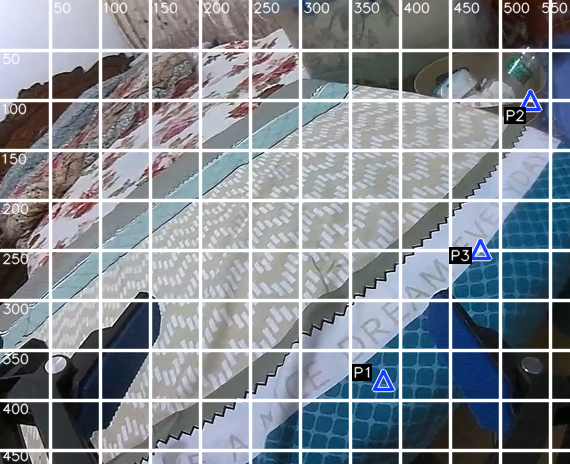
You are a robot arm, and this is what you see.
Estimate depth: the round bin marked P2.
31.1 cm.
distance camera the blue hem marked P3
21.0 cm.
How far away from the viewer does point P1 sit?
18.2 cm.
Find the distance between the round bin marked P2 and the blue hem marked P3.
27.2 cm.
